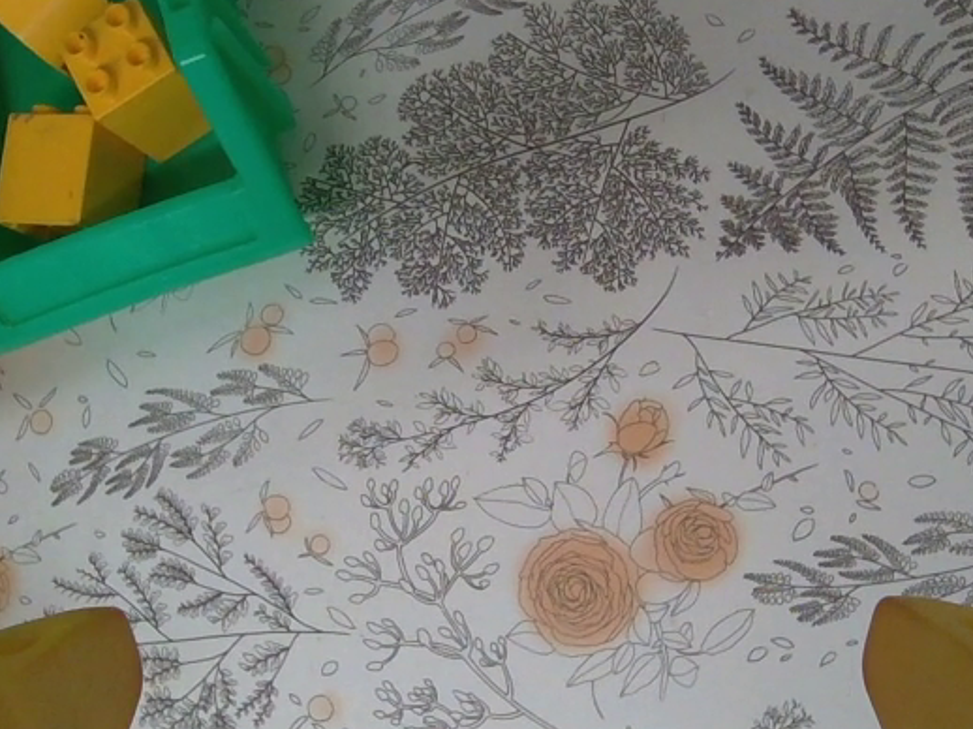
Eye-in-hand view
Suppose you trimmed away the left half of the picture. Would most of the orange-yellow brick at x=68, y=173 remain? no
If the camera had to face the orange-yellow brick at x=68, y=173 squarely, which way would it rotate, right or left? left
